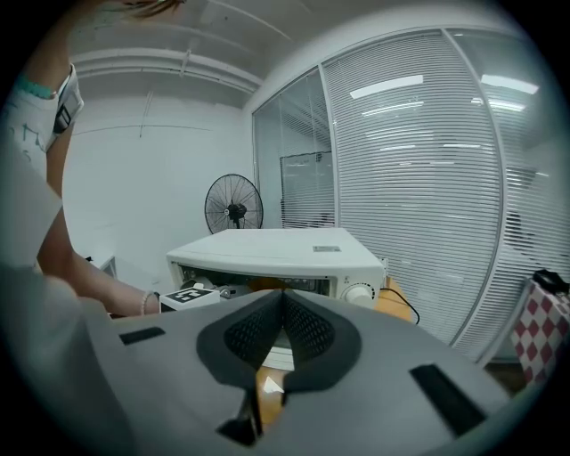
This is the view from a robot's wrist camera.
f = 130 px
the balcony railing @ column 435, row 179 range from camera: not visible
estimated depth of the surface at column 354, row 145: 30.8 inches
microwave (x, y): column 285, row 250
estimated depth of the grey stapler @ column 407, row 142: no grey stapler in this image
